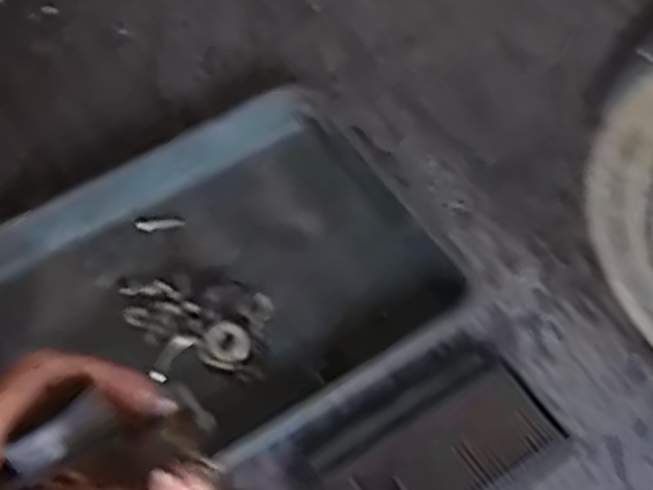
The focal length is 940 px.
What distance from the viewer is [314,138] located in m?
0.823

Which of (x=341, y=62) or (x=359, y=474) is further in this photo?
(x=341, y=62)

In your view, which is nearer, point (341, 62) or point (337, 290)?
point (337, 290)

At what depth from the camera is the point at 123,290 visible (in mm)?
754

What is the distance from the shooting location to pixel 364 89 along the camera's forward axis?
2.864 feet

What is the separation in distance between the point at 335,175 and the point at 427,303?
0.523 feet

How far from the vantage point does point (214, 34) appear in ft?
2.955

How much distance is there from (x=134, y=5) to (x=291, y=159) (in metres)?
0.253

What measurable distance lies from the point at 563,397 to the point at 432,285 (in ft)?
0.417

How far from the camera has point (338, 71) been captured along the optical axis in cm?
88.3

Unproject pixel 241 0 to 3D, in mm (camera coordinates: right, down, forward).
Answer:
(-82, -237, 906)

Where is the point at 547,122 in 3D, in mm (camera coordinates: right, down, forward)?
(197, -110, 843)

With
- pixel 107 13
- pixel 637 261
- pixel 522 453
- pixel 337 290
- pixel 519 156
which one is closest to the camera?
pixel 637 261

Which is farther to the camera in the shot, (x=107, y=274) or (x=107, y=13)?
(x=107, y=13)

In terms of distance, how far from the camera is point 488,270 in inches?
30.22

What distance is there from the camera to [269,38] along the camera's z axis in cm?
89.5

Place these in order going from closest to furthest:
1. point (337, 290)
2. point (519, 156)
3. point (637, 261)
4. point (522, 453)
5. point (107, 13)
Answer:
point (637, 261) → point (522, 453) → point (337, 290) → point (519, 156) → point (107, 13)

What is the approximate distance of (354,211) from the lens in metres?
0.797

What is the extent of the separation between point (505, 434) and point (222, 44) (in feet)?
1.497

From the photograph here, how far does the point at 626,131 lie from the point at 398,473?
30.8 cm

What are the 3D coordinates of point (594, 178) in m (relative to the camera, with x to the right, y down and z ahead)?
(0.146, -0.037, 0.520)

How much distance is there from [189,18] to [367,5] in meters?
0.178

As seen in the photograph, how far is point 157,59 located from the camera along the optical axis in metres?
0.899
